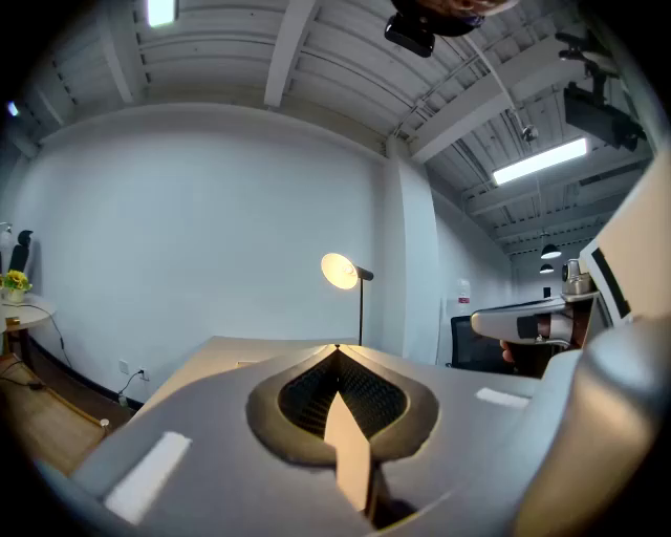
Q1. What distance separates the surface at (300, 304) from the camera (inches)?
A1. The depth is 42.7 inches.

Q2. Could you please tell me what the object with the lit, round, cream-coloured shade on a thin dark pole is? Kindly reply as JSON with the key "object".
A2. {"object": "lamp"}

Q3. Guess how far the surface at (351, 273) is from the lens. Report lengths in inches.
A3. Close to 21.5 inches.

Q4. Identify whichever of the surface at (286, 312) and the glowing lamp at (341, 272) lies farther from the camera.
A4. Looks like the surface at (286, 312).

Q5. For this image, determine the depth of the surface at (368, 212). Report lengths in inches.
A5. Looks like 57.4 inches.

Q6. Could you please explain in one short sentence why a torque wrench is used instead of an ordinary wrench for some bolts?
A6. A torque wrench lets you tighten a bolt to a set torque, which helps avoid leaving it too loose or overtightening it.

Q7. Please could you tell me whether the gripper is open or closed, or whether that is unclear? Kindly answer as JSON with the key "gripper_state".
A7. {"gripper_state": "unclear"}

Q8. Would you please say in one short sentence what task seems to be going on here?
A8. The gripper seems to be handling grey fabric, though the exact task isn't clear.

